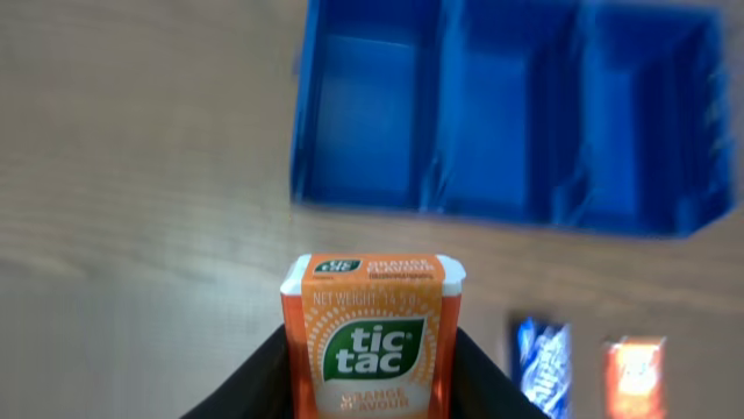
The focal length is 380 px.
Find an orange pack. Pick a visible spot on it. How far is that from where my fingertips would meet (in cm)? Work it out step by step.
Where the fingertips would meet: at (364, 350), depth ≈ 9.6 cm
Orange pack: at (370, 304), depth ≈ 7.1 cm
Forward = object depth - fingertip depth = 7.1 - 9.6 = -2.5 cm
Right of the fingertips ≈ 0.1 cm
Down from the fingertips ≈ -1.8 cm
Distance = sqrt(forward^2 + right^2 + down^2) = sqrt((-2.5)^2 + 0.1^2 + (-1.8)^2) = 3.1 cm
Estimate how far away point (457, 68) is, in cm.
24.4
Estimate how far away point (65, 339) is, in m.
0.271
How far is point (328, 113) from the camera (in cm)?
31.3
